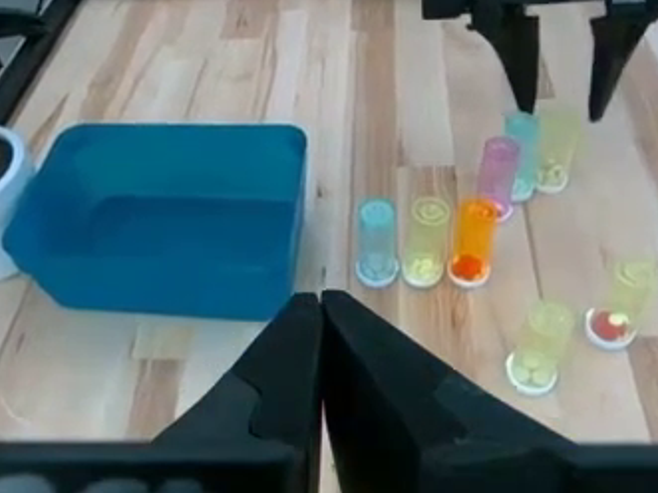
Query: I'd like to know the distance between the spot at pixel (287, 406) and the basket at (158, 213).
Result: 0.433 m
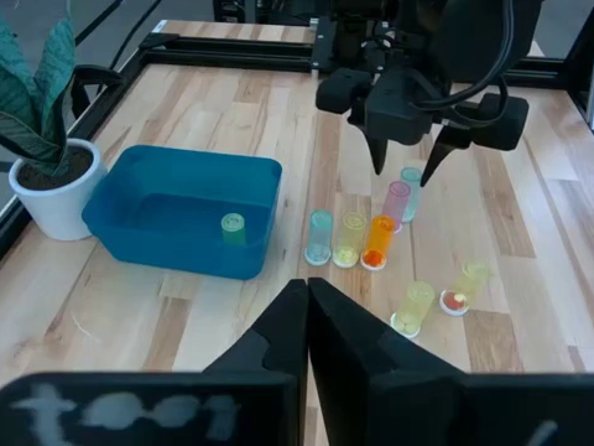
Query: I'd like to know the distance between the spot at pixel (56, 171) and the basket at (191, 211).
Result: 0.148 m
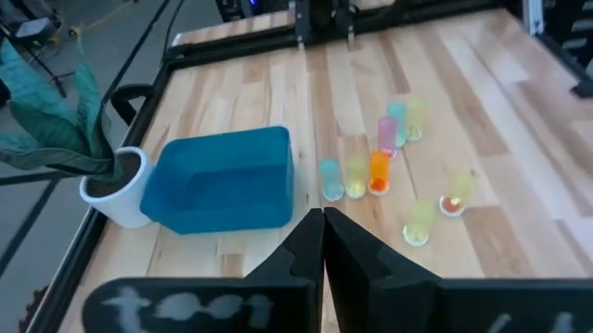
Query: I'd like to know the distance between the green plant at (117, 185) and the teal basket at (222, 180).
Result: 0.138 m
